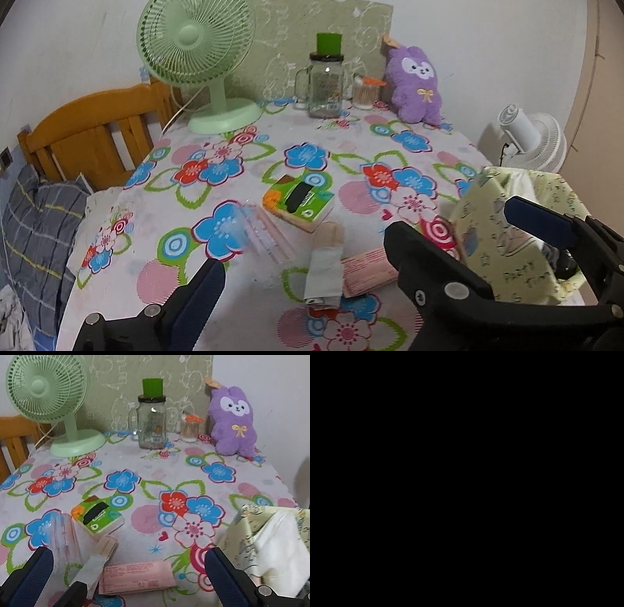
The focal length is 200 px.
depth of the pink packet near (139, 576)
0.218 m
Depth estimate for the spot at pixel (203, 458), please.
0.486 m
I'd like the distance from the camera to the spot at pixel (110, 520).
0.278 m
Give me the range from the camera to the spot at pixel (104, 558).
0.227 m
